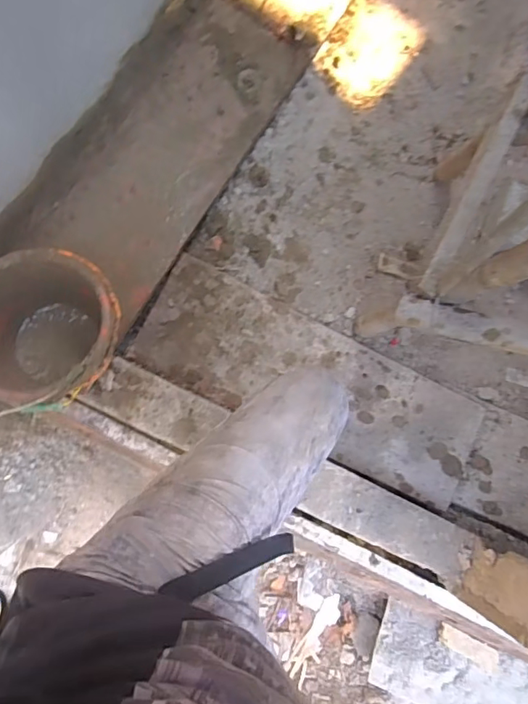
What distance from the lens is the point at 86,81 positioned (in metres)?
1.147

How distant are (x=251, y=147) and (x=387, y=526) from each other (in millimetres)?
1045

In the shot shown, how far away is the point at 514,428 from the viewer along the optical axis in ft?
4.448

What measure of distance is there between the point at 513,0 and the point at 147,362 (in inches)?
62.72

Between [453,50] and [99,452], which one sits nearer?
[99,452]

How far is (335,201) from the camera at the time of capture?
1417mm

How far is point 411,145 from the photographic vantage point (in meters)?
1.472

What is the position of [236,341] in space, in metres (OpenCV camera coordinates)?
(-0.071, -0.026, 1.299)

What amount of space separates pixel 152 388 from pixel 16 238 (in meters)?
0.478

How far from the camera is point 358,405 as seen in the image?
1.314m

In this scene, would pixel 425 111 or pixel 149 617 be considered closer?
pixel 149 617

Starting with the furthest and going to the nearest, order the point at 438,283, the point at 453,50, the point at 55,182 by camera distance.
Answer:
the point at 453,50
the point at 55,182
the point at 438,283

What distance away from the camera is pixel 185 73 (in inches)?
53.49

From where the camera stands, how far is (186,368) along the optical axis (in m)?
1.272

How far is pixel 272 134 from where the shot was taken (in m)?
1.389

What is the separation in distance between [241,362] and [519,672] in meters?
1.074

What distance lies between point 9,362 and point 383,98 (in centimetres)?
125.1

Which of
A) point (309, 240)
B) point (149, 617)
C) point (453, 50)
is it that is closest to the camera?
point (149, 617)

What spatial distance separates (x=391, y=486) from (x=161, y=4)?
4.519 ft

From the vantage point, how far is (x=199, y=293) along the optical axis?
128.9 centimetres

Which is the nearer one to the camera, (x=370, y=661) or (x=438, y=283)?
(x=438, y=283)

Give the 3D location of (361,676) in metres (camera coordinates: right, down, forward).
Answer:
(0.261, 0.872, 1.310)

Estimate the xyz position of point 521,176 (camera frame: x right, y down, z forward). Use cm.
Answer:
(74.2, -50.4, 143.1)
